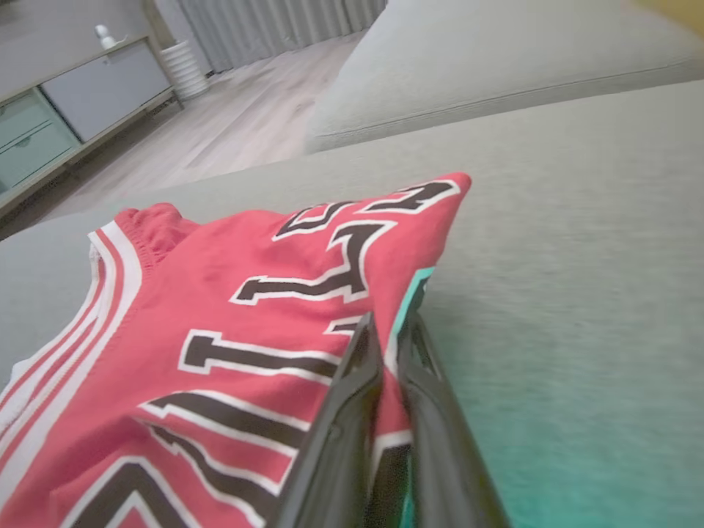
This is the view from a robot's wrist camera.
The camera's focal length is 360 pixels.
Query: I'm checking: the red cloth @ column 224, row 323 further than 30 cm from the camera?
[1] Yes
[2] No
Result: 2
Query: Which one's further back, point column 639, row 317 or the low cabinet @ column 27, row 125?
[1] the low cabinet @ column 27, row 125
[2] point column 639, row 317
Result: 1
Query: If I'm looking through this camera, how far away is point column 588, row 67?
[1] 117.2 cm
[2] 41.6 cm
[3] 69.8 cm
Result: 2
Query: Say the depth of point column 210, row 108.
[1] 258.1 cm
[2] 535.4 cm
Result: 1
